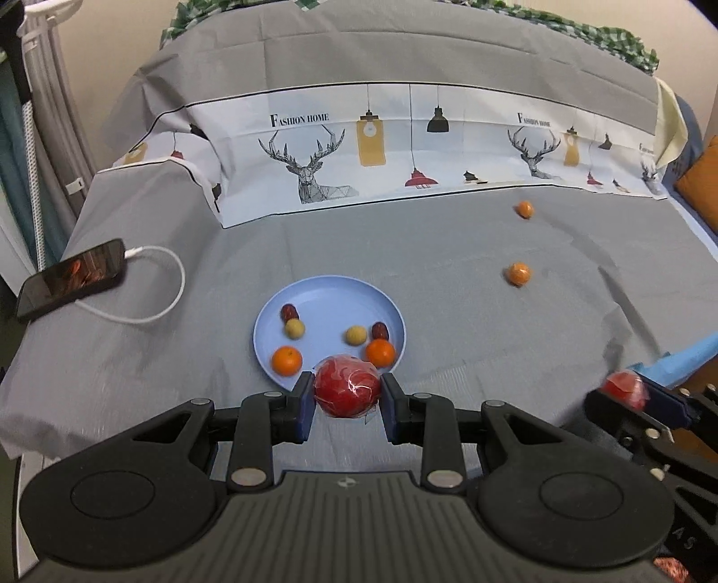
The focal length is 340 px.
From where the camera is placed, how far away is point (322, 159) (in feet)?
2.284

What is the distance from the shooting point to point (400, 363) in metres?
0.426

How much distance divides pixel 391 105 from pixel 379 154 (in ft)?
0.395

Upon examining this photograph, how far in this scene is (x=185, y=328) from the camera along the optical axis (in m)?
0.396

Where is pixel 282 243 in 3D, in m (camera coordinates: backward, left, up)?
(-0.582, 0.119, 0.099)

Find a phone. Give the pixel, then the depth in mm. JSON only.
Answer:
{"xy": [72, 278], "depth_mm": 281}

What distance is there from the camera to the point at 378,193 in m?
0.695

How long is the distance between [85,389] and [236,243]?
1.291 ft

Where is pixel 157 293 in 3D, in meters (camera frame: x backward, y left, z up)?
(-0.340, 0.221, 0.007)

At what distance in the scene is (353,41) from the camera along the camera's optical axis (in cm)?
56.0

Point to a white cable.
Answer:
(182, 278)

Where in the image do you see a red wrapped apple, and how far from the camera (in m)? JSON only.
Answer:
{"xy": [347, 391], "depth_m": 0.128}

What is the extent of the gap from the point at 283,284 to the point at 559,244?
550mm

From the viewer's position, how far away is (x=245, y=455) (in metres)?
0.068

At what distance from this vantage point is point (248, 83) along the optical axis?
0.574m

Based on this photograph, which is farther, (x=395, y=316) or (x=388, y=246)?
(x=388, y=246)

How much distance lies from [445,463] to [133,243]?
0.413 metres

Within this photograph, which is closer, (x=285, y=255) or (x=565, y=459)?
(x=565, y=459)

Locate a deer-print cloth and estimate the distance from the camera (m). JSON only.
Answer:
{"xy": [404, 157], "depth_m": 0.727}

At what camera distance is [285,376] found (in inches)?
15.57

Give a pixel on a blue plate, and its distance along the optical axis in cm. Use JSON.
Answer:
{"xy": [328, 292], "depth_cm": 49.3}

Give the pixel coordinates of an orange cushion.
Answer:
[700,184]

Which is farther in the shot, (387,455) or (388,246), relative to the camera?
(388,246)
